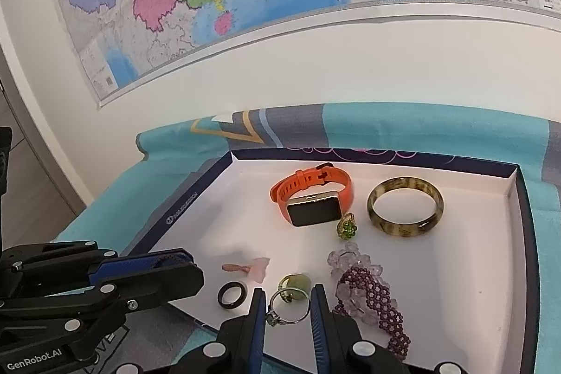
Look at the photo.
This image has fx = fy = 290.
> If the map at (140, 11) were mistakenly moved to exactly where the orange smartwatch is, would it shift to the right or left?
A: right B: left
A
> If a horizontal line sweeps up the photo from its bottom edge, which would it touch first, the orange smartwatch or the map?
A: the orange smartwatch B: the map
A
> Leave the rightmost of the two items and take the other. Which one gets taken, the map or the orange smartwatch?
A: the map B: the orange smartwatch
A
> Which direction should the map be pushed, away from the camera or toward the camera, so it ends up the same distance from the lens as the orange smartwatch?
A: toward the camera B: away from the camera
A
